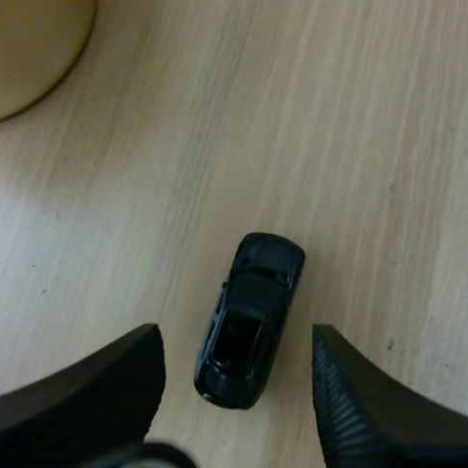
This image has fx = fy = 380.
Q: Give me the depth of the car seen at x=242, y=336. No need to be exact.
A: 0.14 m.
